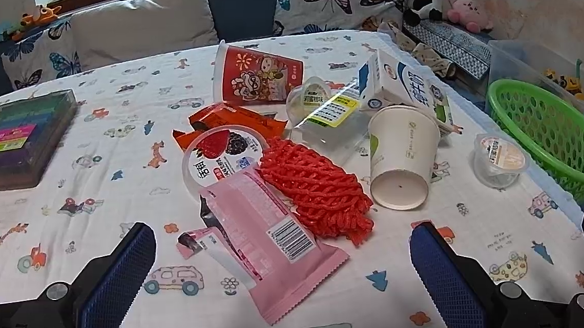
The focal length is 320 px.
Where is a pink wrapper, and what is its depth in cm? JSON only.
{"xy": [282, 263], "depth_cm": 21.0}
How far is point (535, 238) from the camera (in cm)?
22.0
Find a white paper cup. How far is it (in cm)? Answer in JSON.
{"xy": [404, 138], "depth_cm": 26.7}
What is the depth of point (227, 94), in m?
0.41
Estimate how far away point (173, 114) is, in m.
0.43
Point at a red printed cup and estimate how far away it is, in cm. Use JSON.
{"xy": [248, 75], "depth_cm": 40.1}
